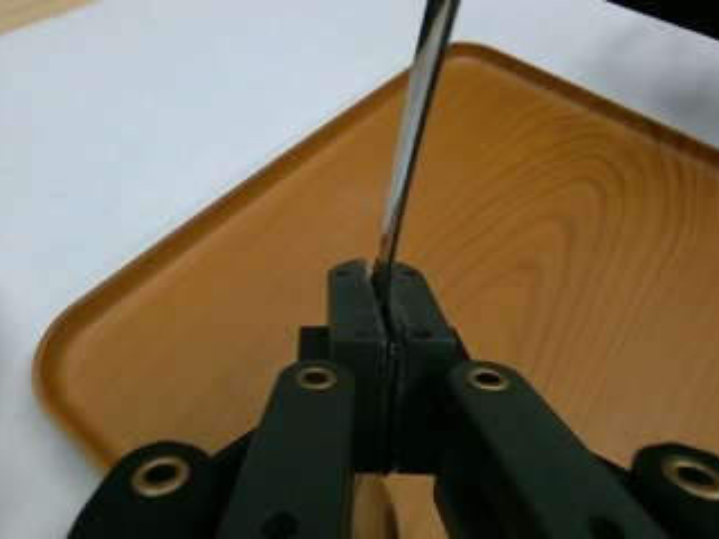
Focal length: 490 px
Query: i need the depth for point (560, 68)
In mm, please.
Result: Roughly 408 mm.
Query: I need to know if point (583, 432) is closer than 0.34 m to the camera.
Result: Yes.
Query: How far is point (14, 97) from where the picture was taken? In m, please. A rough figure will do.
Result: Roughly 0.30 m.
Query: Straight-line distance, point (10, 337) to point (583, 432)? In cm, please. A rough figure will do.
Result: Roughly 25 cm.
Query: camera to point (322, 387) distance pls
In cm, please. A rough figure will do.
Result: Roughly 7 cm.
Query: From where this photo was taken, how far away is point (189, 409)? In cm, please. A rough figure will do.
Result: Roughly 19 cm.
